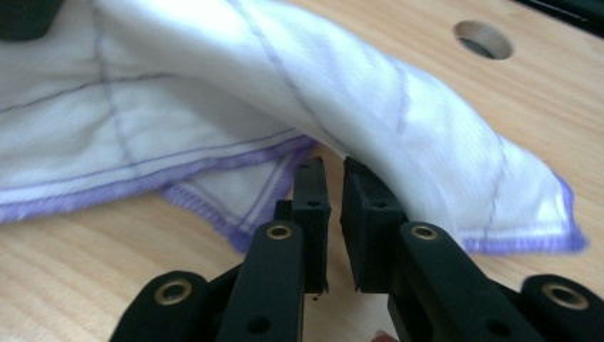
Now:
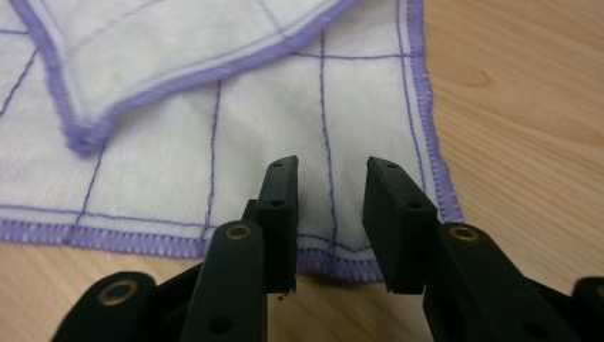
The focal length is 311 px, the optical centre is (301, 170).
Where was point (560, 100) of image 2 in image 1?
hidden
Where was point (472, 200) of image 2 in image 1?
hidden
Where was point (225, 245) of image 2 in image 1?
on the gripper
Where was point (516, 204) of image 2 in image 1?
hidden
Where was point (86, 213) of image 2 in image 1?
out of view
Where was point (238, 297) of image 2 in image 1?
on the gripper
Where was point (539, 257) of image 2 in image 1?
hidden
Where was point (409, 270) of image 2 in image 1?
on the gripper
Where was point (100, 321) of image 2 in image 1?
on the gripper
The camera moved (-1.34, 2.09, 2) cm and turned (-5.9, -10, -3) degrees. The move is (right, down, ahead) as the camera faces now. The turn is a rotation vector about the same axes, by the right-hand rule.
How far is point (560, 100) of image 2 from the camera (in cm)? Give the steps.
Same point in image 1: hidden, so can't triangulate
Estimated depth ≈ 13.6 cm
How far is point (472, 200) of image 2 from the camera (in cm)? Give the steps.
Same point in image 1: hidden, so can't triangulate
Estimated depth ≈ 11.5 cm
